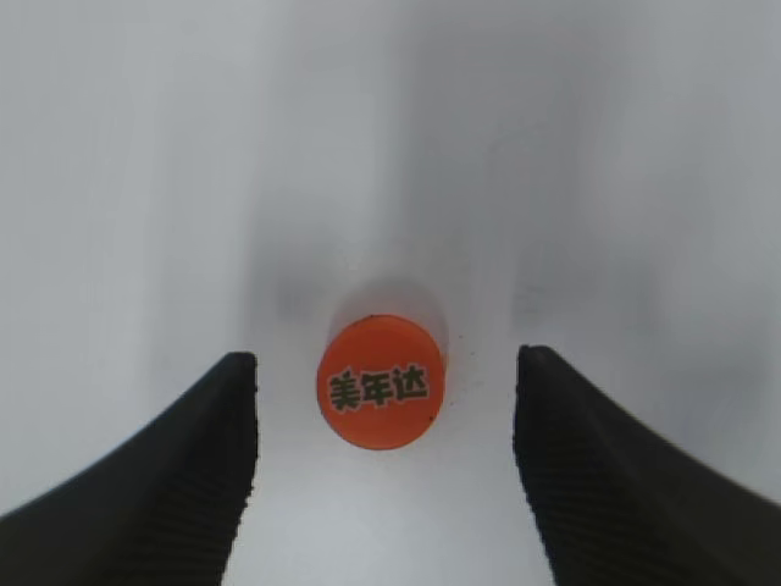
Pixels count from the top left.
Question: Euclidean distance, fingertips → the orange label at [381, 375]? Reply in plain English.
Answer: The distance separating the orange label at [381, 375] from the fingertips is 18mm.

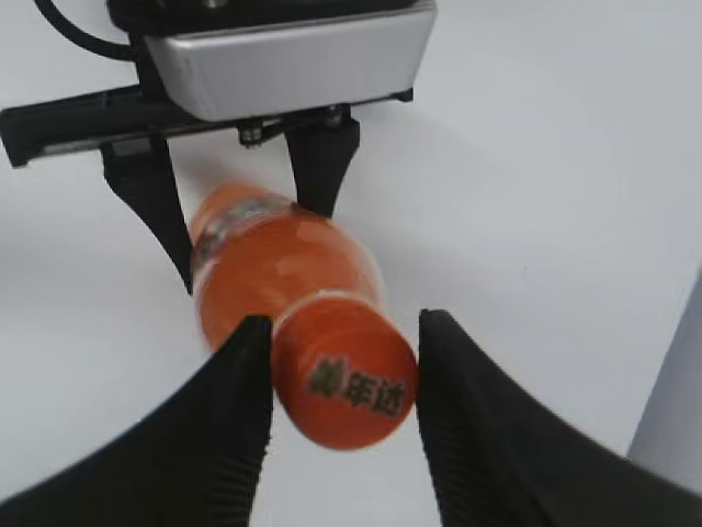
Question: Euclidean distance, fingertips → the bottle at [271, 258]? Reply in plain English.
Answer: The distance separating the bottle at [271, 258] from the fingertips is 53mm.

